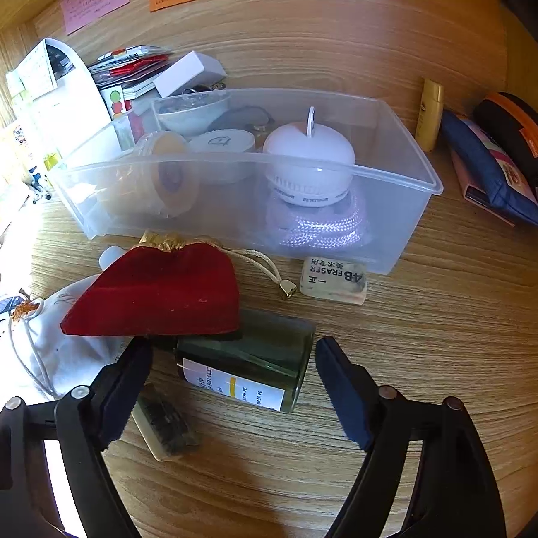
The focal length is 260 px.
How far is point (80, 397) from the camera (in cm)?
6.4
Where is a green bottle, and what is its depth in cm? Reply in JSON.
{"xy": [248, 364], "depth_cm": 9.1}
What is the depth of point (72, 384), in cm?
9.4
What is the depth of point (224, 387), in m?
0.10
